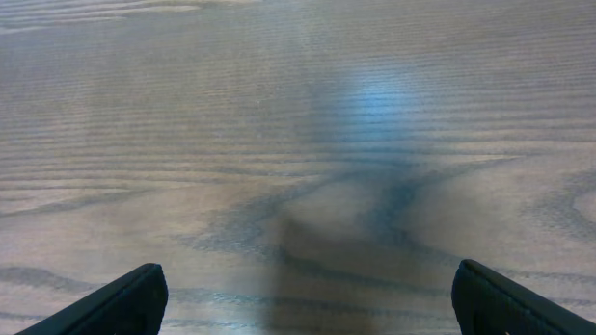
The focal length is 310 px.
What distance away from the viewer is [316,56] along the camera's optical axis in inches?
10.01

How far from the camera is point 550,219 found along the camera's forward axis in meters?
0.185

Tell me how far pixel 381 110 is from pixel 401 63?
0.154ft

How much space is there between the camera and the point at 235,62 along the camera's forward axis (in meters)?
0.262

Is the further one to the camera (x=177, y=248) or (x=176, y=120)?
(x=176, y=120)

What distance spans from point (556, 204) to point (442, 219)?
70 mm

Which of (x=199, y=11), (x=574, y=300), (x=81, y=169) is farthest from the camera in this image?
(x=199, y=11)

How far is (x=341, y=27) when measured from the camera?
264 millimetres

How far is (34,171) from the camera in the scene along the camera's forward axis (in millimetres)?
242

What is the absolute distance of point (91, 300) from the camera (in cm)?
7.2

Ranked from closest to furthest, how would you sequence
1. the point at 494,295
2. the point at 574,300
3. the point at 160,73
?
1. the point at 494,295
2. the point at 574,300
3. the point at 160,73

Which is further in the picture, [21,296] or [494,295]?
[21,296]

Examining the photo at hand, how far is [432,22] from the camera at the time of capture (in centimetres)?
25.5

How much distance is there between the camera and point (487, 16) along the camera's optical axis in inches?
9.88

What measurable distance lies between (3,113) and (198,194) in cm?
20.1

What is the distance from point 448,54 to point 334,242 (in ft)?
0.562

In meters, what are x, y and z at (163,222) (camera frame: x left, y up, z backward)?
(0.091, -0.038, -0.213)

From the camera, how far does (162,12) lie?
29.8 cm

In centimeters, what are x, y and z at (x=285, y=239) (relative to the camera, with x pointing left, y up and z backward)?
(0.8, -4.6, -19.9)

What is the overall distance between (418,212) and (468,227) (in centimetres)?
3.0

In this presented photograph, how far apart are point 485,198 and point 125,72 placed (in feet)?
0.973

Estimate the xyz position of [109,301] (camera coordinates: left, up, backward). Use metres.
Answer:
(0.045, -0.032, -0.075)

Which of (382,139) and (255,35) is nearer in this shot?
(382,139)
